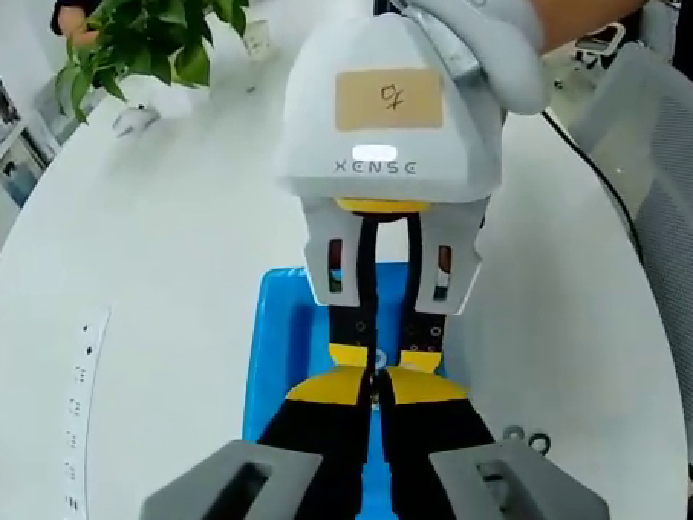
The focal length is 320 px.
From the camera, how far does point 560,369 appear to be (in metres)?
0.199

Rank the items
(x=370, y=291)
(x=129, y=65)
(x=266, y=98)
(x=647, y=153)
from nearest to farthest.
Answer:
(x=370, y=291), (x=647, y=153), (x=129, y=65), (x=266, y=98)

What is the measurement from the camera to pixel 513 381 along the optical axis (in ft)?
0.672

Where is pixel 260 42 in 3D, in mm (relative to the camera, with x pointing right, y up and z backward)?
(-195, 454, -557)

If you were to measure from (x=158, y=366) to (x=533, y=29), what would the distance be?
13.60 inches

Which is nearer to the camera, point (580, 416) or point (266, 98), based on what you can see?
point (580, 416)

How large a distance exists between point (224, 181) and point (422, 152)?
1.182 ft

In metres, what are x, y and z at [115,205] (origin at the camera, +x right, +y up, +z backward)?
(-0.362, 0.070, -0.404)

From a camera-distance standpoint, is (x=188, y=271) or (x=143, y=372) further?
(x=188, y=271)

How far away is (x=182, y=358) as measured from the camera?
0.854 feet

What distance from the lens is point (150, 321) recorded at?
0.939 ft

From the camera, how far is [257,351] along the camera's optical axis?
7.92 inches

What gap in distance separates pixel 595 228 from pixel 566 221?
35mm

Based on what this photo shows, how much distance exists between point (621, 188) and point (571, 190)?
96 mm

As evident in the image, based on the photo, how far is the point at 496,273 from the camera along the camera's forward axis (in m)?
0.253

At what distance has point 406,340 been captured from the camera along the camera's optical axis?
0.157 m

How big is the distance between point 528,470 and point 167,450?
285 millimetres

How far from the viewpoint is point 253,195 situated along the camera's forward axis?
0.354 metres

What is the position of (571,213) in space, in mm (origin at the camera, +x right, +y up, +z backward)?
(226, 41, -267)

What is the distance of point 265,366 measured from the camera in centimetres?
20.6

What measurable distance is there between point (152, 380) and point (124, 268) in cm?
15.6

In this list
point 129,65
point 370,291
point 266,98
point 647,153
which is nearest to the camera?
point 370,291
